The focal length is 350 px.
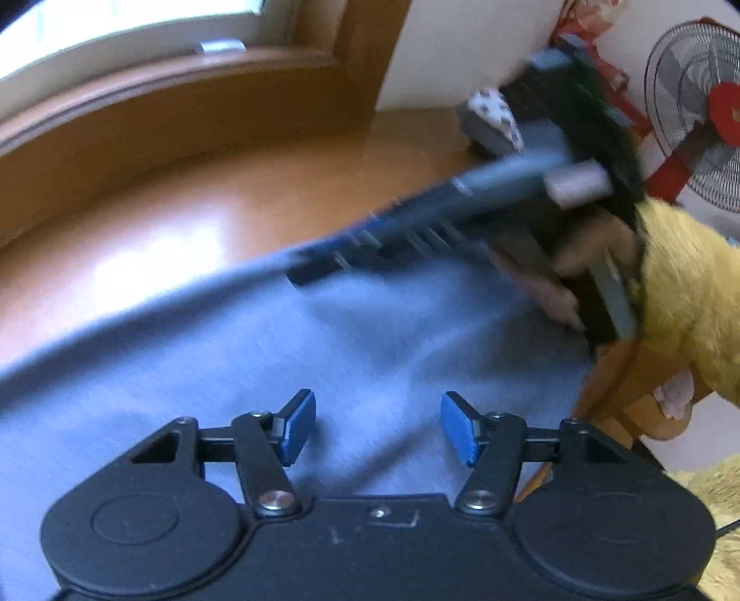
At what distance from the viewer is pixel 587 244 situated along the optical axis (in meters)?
0.137

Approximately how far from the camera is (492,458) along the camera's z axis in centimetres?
7.1

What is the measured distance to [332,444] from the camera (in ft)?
0.448

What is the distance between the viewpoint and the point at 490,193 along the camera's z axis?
12.3 cm

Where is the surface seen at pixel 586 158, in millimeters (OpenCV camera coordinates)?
(90, -64, 115)

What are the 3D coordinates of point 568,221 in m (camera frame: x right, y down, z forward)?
(0.091, -0.041, 0.139)

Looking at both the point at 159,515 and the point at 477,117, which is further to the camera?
the point at 477,117

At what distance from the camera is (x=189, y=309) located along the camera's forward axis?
15.8 cm

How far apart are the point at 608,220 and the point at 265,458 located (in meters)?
0.167

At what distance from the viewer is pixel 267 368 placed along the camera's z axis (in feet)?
0.502

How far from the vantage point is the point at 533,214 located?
0.125 meters

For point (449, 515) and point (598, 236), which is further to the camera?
point (598, 236)

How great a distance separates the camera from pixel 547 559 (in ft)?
0.126

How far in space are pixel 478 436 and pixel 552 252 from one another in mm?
101

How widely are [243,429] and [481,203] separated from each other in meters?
0.114

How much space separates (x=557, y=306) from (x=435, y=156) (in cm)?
28.3

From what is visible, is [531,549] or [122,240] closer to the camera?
[531,549]

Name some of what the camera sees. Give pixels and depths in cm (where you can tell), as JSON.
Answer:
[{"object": "red-hubbed electric fan", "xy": [702, 120]}, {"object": "tabletop", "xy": [175, 222], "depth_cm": 19.8}]
